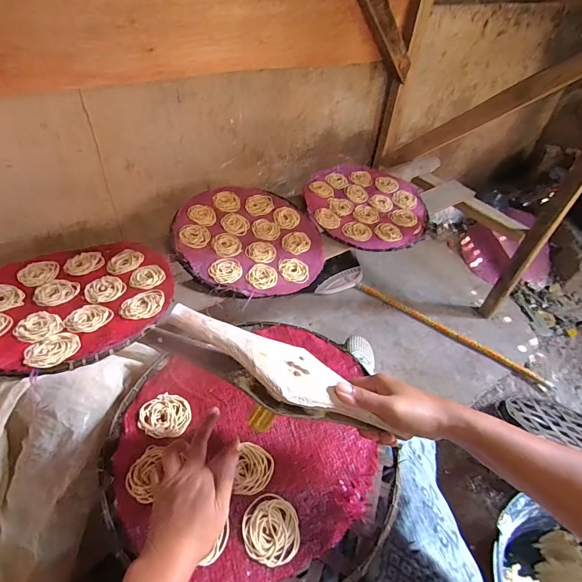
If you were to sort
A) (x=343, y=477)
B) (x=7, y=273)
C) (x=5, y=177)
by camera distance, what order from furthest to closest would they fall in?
(x=5, y=177) → (x=7, y=273) → (x=343, y=477)

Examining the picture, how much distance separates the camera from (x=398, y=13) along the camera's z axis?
3.347ft

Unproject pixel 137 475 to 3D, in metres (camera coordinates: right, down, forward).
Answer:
(-0.194, 0.234, 0.443)

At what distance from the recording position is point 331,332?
3.722 ft

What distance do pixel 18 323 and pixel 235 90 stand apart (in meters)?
0.75

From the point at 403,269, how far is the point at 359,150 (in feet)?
1.56

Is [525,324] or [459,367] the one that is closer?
[459,367]

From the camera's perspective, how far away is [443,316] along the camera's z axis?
3.960ft

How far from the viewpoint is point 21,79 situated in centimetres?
65.1

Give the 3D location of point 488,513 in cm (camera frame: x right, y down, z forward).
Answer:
(44.9, 50.5, 79.4)

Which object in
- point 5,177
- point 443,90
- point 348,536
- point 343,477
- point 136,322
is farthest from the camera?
point 443,90

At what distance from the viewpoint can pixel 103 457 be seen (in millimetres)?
460

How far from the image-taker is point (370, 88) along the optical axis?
3.768ft

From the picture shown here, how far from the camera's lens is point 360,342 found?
3.466 feet

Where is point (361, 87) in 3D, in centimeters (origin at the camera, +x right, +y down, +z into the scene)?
(23.0, -66.2, 113.6)

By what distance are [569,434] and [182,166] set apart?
1.22 meters

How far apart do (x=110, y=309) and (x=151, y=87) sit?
562mm

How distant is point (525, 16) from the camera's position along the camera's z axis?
125.0 centimetres

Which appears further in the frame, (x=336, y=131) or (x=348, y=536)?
(x=336, y=131)

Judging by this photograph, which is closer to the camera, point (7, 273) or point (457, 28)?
point (7, 273)

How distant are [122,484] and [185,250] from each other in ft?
1.57

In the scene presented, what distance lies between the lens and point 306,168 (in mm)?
1211

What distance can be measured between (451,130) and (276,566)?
1149 mm
